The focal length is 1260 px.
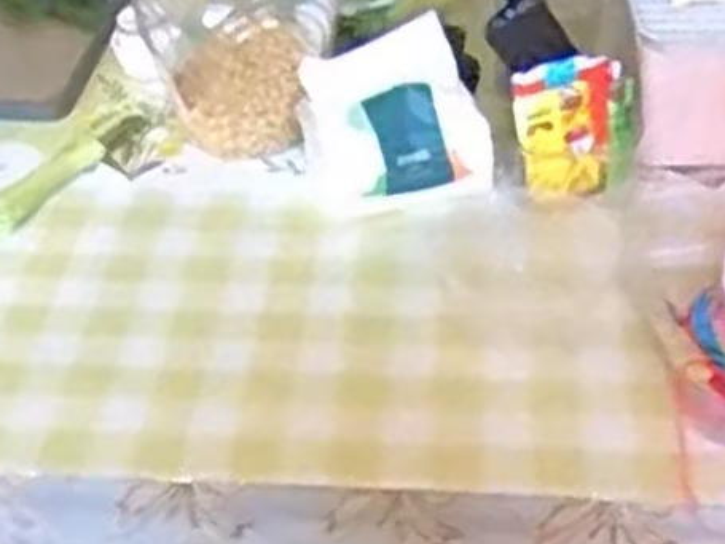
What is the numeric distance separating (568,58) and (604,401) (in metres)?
0.260

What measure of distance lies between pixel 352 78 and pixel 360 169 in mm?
65

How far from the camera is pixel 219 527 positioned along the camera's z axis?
744mm

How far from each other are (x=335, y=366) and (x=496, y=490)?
0.454 feet

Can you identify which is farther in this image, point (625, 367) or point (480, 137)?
point (480, 137)

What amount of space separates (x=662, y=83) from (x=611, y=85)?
0.036 metres

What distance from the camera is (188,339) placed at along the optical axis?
2.713ft

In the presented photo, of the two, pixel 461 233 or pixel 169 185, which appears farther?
pixel 169 185

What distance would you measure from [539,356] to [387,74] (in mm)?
241

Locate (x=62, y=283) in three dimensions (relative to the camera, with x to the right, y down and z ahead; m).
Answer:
(-0.213, 0.008, 0.888)

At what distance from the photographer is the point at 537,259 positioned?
844 millimetres

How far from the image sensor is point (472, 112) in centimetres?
90.9

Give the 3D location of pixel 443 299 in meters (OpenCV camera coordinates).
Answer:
(0.053, 0.018, 0.832)

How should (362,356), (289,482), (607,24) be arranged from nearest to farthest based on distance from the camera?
(289,482)
(362,356)
(607,24)

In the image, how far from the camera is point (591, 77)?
0.896m

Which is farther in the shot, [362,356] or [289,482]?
[362,356]

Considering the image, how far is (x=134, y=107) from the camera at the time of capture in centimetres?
103.4

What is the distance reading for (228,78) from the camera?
3.202 feet

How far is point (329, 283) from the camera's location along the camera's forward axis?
0.855 metres

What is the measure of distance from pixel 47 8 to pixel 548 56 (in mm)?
553

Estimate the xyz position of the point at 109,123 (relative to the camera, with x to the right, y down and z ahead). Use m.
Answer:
(-0.206, -0.120, 1.021)

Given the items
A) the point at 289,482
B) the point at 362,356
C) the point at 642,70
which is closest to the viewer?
the point at 289,482

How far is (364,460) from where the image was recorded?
29.24 inches
